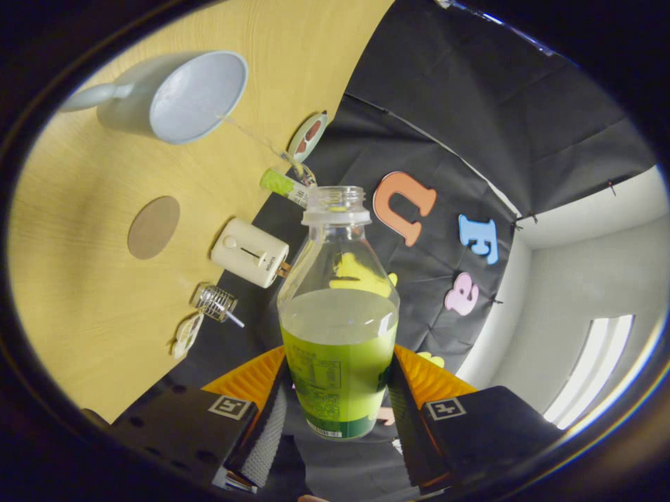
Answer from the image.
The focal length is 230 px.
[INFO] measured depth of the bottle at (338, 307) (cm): 9.5
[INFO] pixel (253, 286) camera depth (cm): 77.5
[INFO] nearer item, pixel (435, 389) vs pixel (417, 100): pixel (435, 389)
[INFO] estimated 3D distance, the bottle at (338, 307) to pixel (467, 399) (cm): 7.8
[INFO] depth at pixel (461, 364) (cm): 105.2
